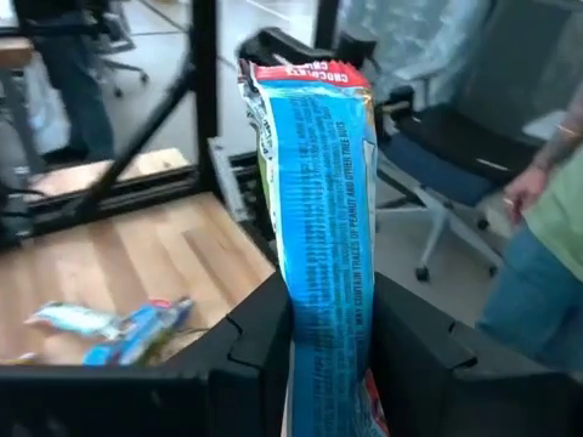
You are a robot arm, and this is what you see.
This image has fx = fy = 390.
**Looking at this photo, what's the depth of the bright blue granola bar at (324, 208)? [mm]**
It's roughly 87mm from the lens.

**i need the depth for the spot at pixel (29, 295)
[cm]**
Roughly 54.0cm.

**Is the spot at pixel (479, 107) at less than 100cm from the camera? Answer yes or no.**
No

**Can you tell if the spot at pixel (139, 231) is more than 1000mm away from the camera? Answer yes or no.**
No

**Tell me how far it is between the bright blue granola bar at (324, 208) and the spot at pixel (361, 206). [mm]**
Roughly 8mm.

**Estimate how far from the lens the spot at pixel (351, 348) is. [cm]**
Close to 8.8cm.

